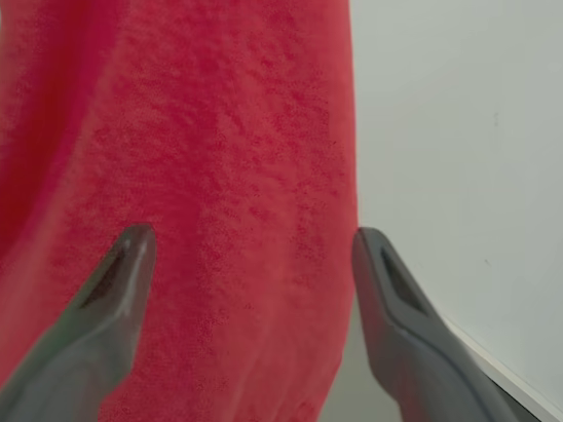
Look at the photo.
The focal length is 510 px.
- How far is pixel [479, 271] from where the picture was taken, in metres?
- 0.543 m.
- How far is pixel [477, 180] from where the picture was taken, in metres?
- 0.514 m.
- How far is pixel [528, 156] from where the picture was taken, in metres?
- 0.478 m.
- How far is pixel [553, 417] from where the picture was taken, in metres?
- 0.513 m.
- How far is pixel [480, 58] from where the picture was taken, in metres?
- 0.475 m.
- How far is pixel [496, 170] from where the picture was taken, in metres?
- 0.499 m.
